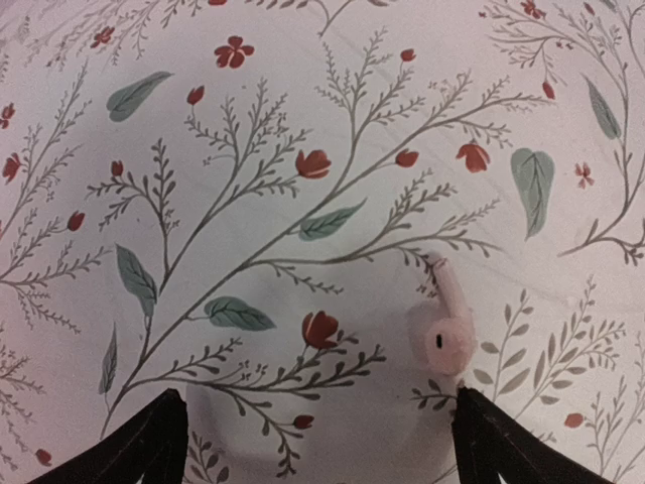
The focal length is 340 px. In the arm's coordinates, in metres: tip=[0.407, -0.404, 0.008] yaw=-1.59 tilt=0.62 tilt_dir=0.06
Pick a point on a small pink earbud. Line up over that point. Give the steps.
Small pink earbud: pixel (450, 342)
Where the gripper would land: (321, 406)
Offset right in the picture ≈ 0.040 m
Offset up in the picture ≈ 0.020 m
Picture right, in the arm's axes = (cos(yaw), sin(yaw)) = (cos(-1.59), sin(-1.59)) = (-0.019, -1.000)
Picture up, in the arm's axes = (-sin(yaw), cos(yaw)) = (1.000, -0.019)
Move = offset right * picture right + offset up * picture up = 0.040 * (-0.019, -1.000) + 0.020 * (1.000, -0.019) = (0.019, -0.040) m
Goal = tip + move = (0.407, -0.404) + (0.019, -0.040) = (0.426, -0.444) m
Distance to move = sqrt(0.019^2 + (-0.040)^2) = 0.044 m
Lined up to begin with (within 0.02 m)? 0.044 >= 0.02, so no
